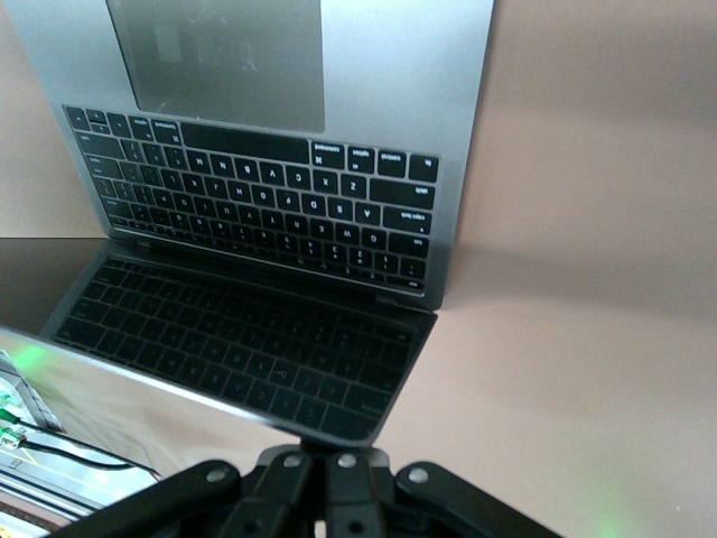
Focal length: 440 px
whats closer to the camera the surface at column 427, row 205 or the keys at column 264, row 220
Answer: Looks like the surface at column 427, row 205.
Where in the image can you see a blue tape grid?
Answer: This photo doesn't show any blue tape grid.
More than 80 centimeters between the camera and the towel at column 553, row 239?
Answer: I can't tell, because I don't see any towel.
